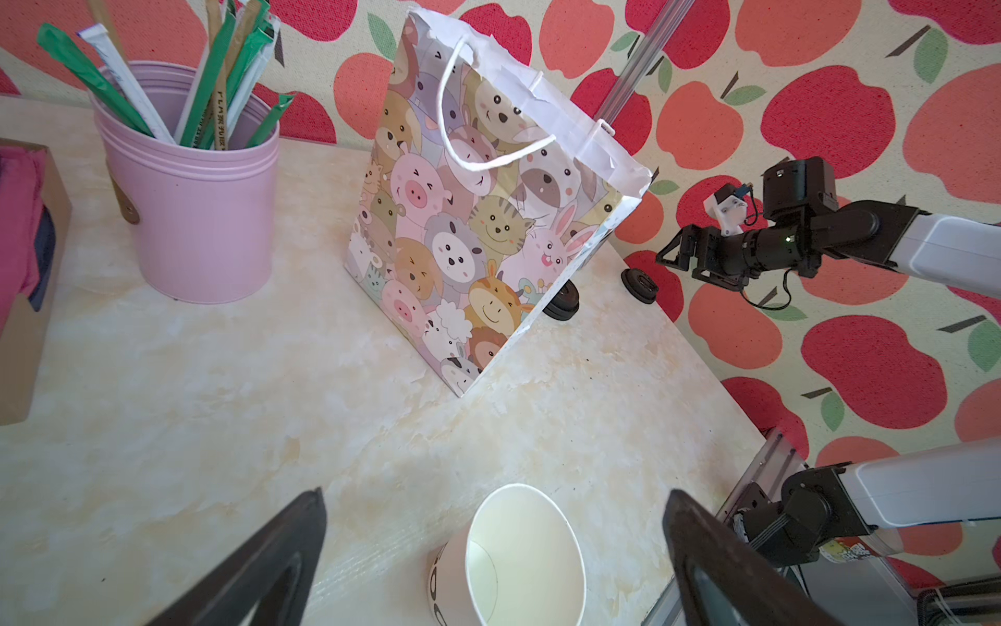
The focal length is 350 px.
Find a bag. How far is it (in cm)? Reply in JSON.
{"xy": [498, 188], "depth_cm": 27.7}
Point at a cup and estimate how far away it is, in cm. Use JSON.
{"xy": [505, 577], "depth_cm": 31.3}
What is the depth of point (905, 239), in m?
0.360
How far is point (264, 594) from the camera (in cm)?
7.2
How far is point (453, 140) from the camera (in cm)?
28.1
